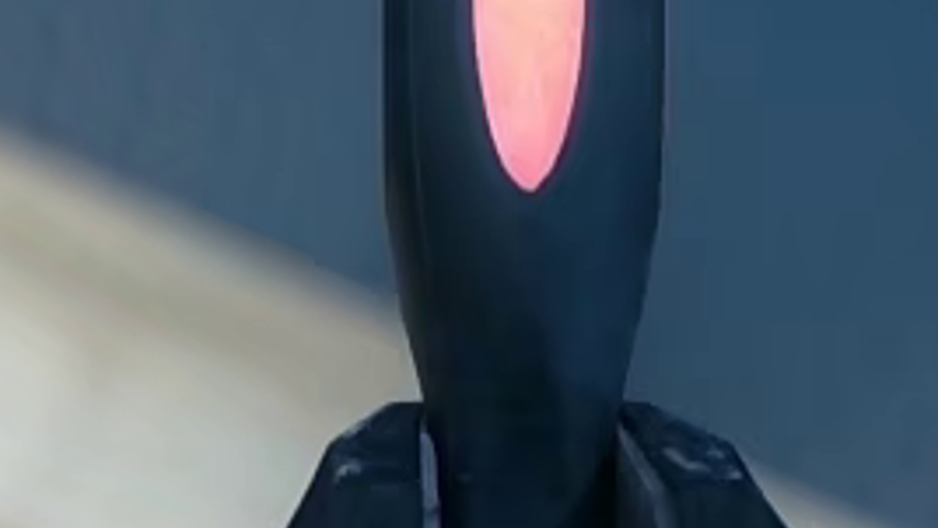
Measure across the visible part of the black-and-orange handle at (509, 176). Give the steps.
Real size ≈ 2.2 cm
Edges: (386, 176), (656, 176)
Apparent size = 656 - 386 = 270 px
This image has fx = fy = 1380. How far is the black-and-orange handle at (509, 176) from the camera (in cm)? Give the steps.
Depth = focal length · real size / apparent size = 1380 · 2.2 / 270 = 11.2 cm
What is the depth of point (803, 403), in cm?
35.0
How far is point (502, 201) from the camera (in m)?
0.11
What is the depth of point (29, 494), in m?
0.32
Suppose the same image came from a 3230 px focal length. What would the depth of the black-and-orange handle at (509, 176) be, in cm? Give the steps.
Depth = focal length · real size / apparent size = 3230 · 2.2 / 270 = 26.3 cm
